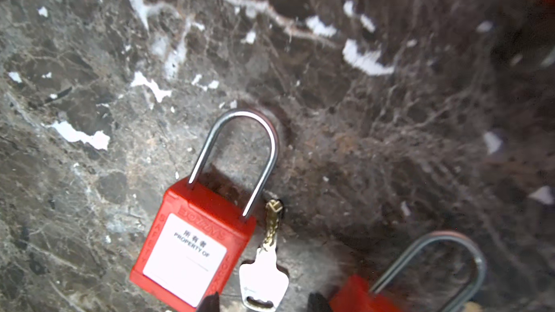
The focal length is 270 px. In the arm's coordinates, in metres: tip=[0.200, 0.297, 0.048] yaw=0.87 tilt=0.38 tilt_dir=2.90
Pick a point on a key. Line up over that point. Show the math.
Key: pixel (264, 277)
Spot straight below the gripper: (270, 256)
Offset right in the image ≈ -0.003 m
Offset up in the image ≈ -0.009 m
Image right, in the arm's axes = (cos(yaw), sin(yaw)) = (cos(0.87), sin(0.87)) = (0.645, 0.764)
Image up, in the arm's axes = (-sin(yaw), cos(yaw)) = (-0.764, 0.645)
Move = offset right × image right + offset up × image up = -0.003 × (0.645, 0.764) + (-0.009) × (-0.764, 0.645) = (0.005, -0.008) m
Goal = tip + move = (0.200, 0.297) + (0.005, -0.008) = (0.205, 0.289) m
Distance to move = √(0.005² + (-0.008)²) = 0.009 m
Lined up to begin with (within 0.02 m)? 0.009 < 0.02, so yes
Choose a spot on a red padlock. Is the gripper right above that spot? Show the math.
Red padlock: pixel (188, 251)
Spot straight below the gripper: (270, 256)
Offset right in the image ≈ -0.032 m
Offset up in the image ≈ 0.010 m
Image right, in the arm's axes = (cos(yaw), sin(yaw)) = (cos(0.87), sin(0.87)) = (0.645, 0.764)
Image up, in the arm's axes = (-sin(yaw), cos(yaw)) = (-0.764, 0.645)
Move = offset right × image right + offset up × image up = -0.032 × (0.645, 0.764) + 0.010 × (-0.764, 0.645) = (-0.028, -0.018) m
Goal = tip + move = (0.200, 0.297) + (-0.028, -0.018) = (0.172, 0.279) m
Distance to move = √((-0.028)² + (-0.018)²) = 0.033 m
Lined up (within 0.02 m)? 0.033 ≥ 0.02, so no
